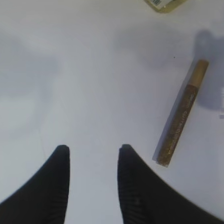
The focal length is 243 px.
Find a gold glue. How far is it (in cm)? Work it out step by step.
Position in the image: (181, 113)
Endpoints: (161, 164), (203, 60)
Size in the image = √((203 − 161)² + (164 − 60)²) = 112 px
Actual size ≈ 12.9 cm
Distance = focal length × actual size / size in the image = 243 × 12.9 / 112 = 28.0 cm
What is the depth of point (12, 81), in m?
0.270
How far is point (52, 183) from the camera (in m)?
0.083
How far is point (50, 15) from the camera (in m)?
0.271
